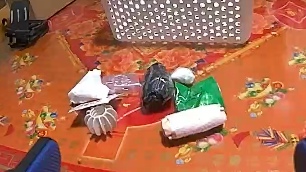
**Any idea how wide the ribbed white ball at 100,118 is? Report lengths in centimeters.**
4.4 cm

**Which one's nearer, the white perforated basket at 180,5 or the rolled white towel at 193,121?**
The rolled white towel

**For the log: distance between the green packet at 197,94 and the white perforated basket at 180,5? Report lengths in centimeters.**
16.1 cm

